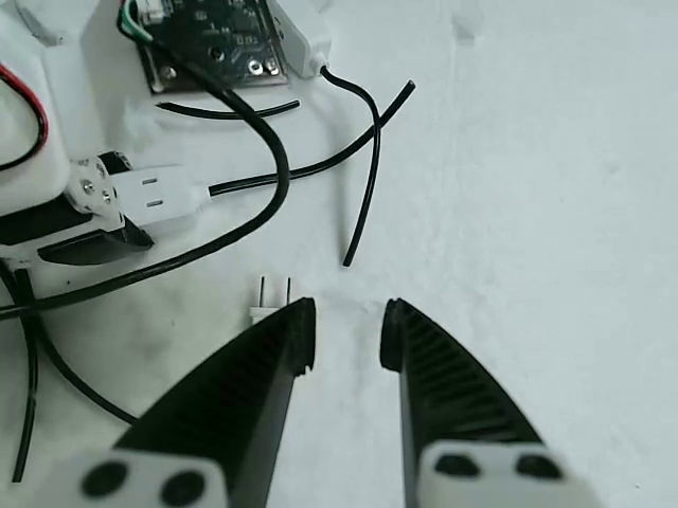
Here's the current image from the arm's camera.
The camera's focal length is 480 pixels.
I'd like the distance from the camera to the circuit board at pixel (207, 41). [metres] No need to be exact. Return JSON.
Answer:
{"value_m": 0.28}
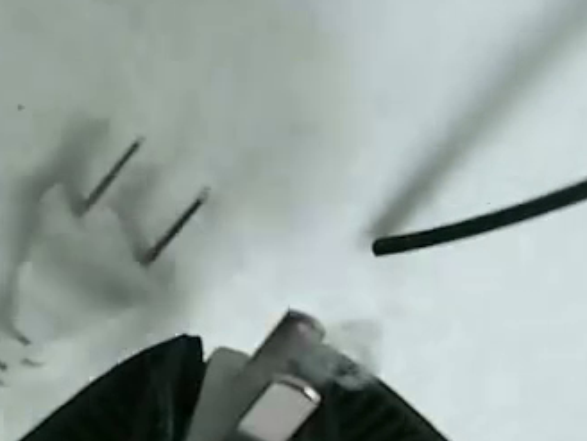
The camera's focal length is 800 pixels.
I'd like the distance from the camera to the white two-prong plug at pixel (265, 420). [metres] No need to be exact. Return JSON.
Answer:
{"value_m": 0.11}
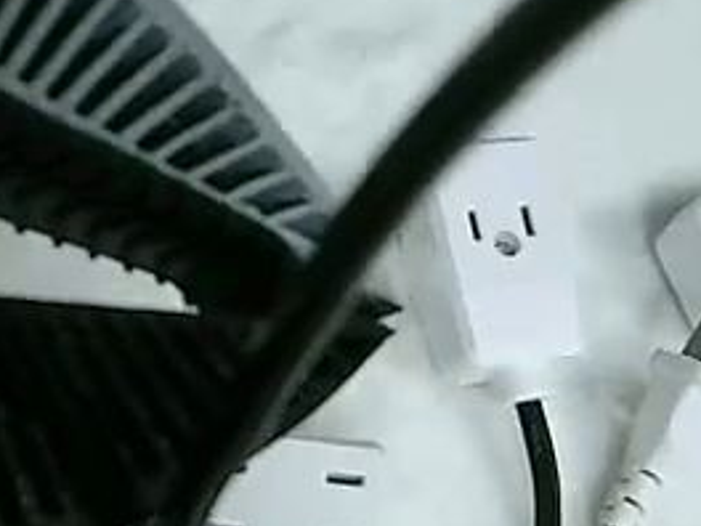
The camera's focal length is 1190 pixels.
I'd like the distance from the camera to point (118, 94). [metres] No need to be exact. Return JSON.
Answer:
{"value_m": 0.10}
